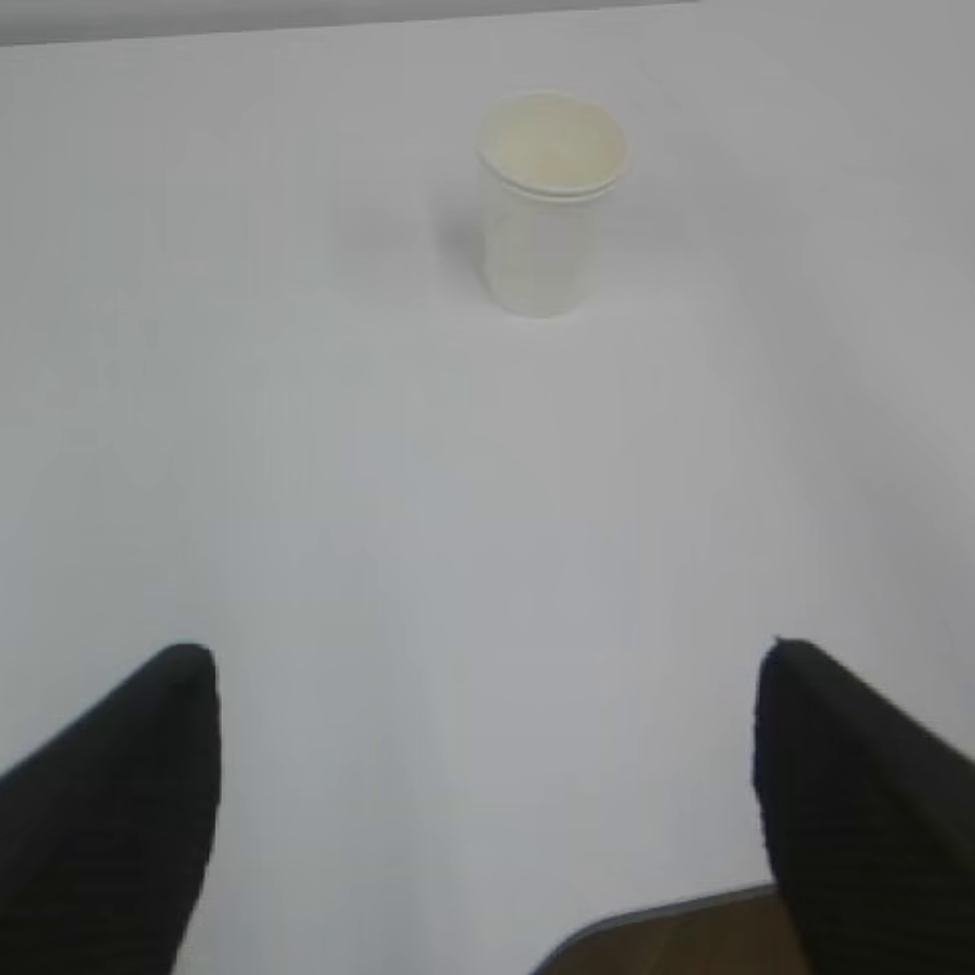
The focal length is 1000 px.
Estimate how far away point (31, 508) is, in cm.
41.3
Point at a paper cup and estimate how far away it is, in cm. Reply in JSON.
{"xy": [553, 151], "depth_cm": 46.9}
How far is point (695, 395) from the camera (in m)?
0.466
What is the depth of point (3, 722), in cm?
35.9
